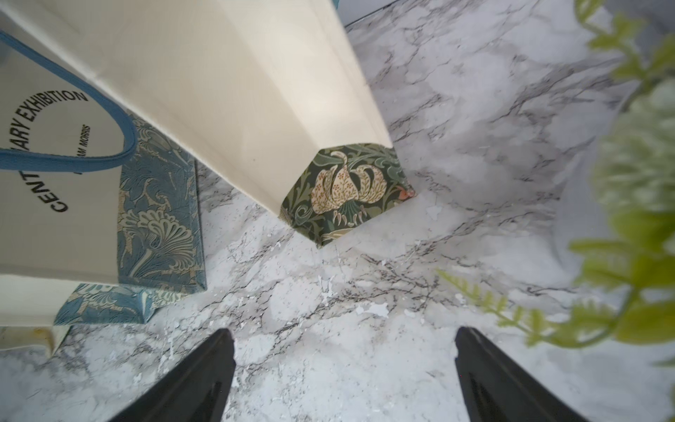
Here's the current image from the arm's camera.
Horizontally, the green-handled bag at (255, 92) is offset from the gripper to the left.
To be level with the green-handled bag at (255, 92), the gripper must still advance 3.5 in.
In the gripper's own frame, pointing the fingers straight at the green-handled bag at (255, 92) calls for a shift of 2.0 in to the left and 3.3 in up.
